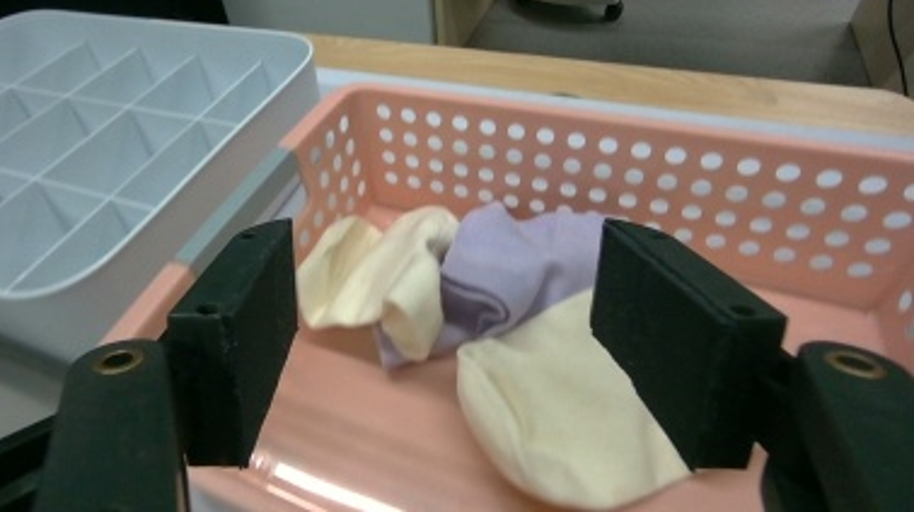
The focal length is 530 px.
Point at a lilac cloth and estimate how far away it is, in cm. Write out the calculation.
Location: (521, 264)
Endpoints: (443, 275), (578, 291)
Apparent size = √((578 − 443)² + (291 − 275)²) = 136 px
Physical size ≈ 6.6 cm
Distance = focal length × physical size / apparent size = 530 × 6.6 / 136 = 25.7 cm
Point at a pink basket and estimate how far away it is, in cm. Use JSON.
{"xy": [791, 206], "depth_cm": 23.4}
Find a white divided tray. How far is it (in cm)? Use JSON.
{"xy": [107, 119], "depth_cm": 37.3}
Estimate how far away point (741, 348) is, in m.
0.07
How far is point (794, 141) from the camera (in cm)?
21.9
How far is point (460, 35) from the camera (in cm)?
164.6
